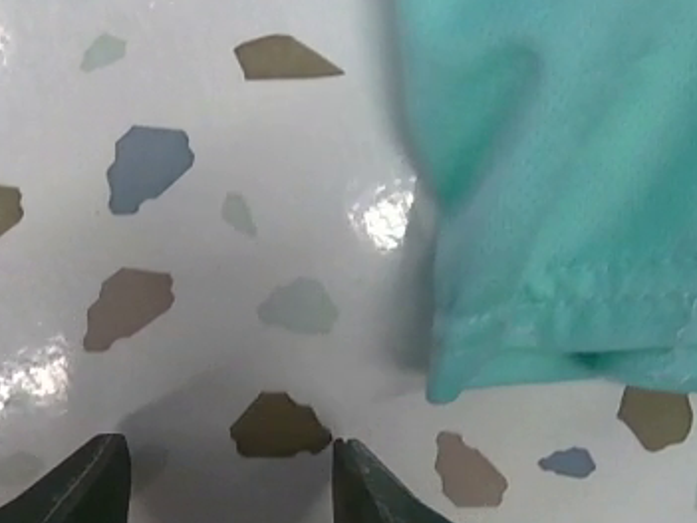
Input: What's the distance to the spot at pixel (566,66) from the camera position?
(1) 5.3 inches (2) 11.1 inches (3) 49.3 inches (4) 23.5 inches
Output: 1
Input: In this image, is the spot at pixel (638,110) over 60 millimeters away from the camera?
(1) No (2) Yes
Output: 2
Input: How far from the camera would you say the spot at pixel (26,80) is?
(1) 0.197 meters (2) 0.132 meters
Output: 2
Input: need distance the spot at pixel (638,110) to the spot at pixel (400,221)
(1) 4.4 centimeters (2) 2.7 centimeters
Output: 1
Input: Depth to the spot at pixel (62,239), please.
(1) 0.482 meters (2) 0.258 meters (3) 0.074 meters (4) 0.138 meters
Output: 4
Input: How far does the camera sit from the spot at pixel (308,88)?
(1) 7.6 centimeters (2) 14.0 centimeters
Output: 2
